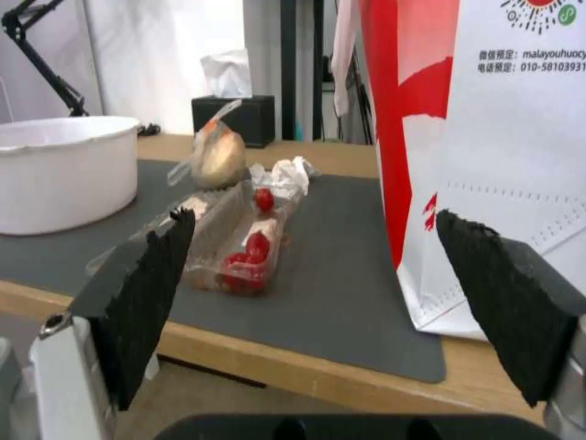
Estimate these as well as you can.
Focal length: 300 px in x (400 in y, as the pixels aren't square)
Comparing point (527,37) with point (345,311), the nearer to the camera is point (527,37).
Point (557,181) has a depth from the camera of 193 mm.
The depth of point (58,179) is 369 mm.
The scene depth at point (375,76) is 280 mm.
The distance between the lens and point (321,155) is 732 mm.
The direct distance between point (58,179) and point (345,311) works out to 371 mm.
